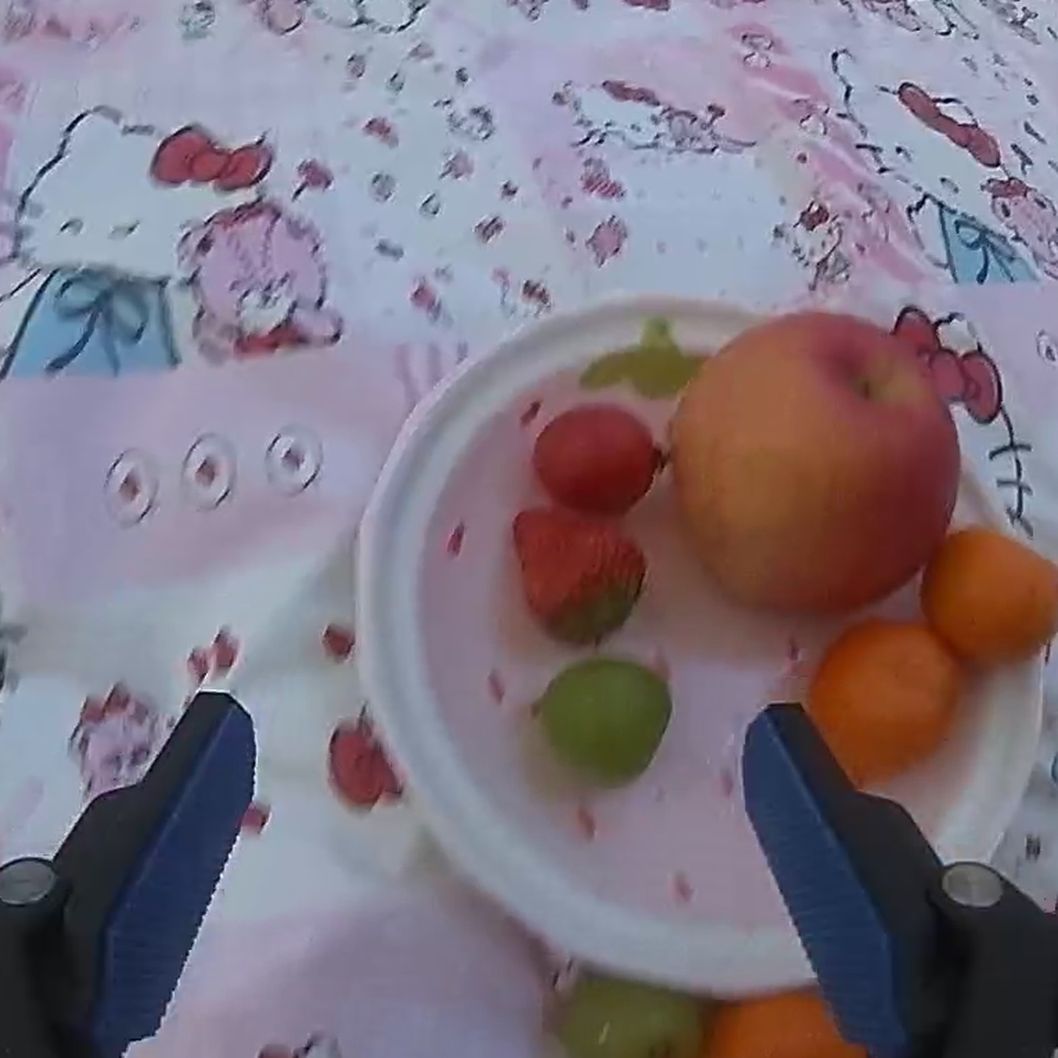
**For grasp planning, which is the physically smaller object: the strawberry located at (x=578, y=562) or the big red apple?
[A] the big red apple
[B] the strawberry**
B

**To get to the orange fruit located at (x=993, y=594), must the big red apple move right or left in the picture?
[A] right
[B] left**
A

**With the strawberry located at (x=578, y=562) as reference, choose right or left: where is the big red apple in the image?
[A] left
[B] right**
B

